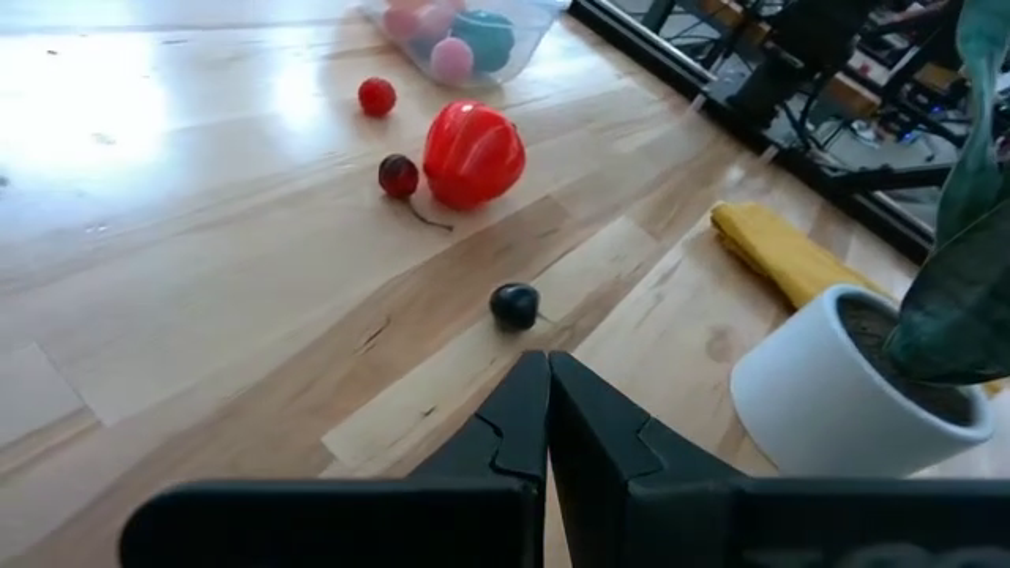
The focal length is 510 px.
1. The small red berry at x=398, y=171 — how wide is it in reality in centimeters? Roughly is fine.
2
2. check: width of the dark cherry at x=513, y=302 < 6 centimetres? True or false?
True
